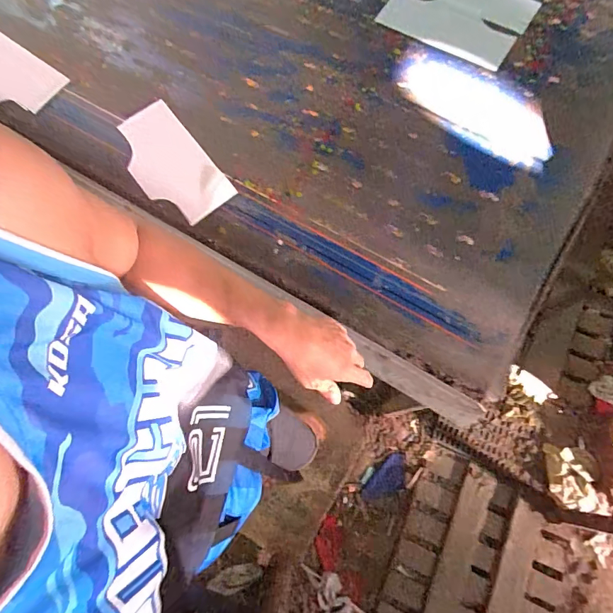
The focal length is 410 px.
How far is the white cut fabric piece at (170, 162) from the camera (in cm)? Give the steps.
Edge pixels: (129, 117), (209, 214)
Actual span ≈ 24.7 cm
Span in the image = √((209 - 129)² + (214 - 117)²) = 126 px
Distance = focal length · actual span / span in the image = 410 · 24.7 / 126 = 80.4 cm
